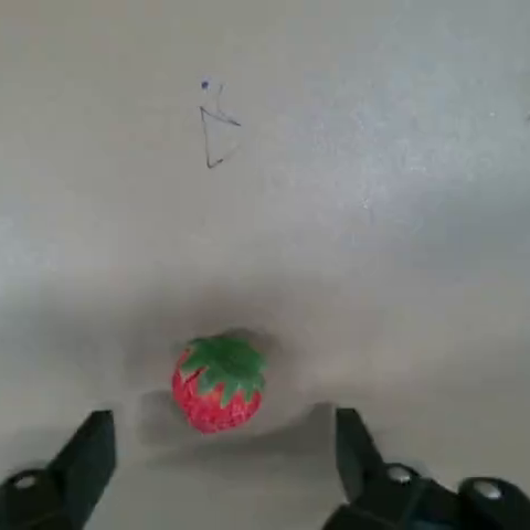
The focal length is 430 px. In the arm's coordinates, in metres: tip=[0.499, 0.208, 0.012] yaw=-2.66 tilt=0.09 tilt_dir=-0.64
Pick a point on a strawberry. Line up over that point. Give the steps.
Strawberry: pixel (218, 380)
Where the gripper would land: (228, 416)
Gap right in the image: about -0.001 m
Gap up in the image: about 0.019 m
Image right, in the arm's axes = (cos(yaw), sin(yaw)) = (cos(-2.66), sin(-2.66)) = (-0.886, -0.463)
Image up, in the arm's axes = (-sin(yaw), cos(yaw)) = (0.463, -0.886)
Move = gap right * image right + gap up * image up = -0.001 * (-0.886, -0.463) + 0.019 * (0.463, -0.886) = (0.010, -0.016) m
Goal = tip + move = (0.499, 0.208) + (0.010, -0.016) = (0.509, 0.192) m
Length of the move = sqrt(0.010^2 + (-0.016)^2) = 0.019 m
Lined up already (within 0.02 m)? 0.019 < 0.02, so yes
